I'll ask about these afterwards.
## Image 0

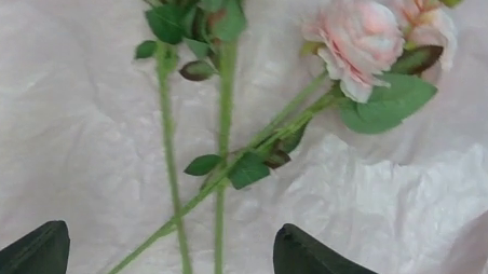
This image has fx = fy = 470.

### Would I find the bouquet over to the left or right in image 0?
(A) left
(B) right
B

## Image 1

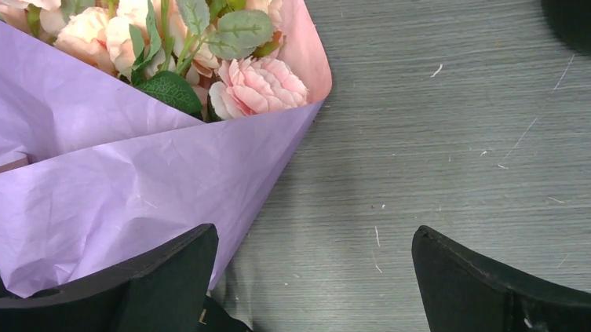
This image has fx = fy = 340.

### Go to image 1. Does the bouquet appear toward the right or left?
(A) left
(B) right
A

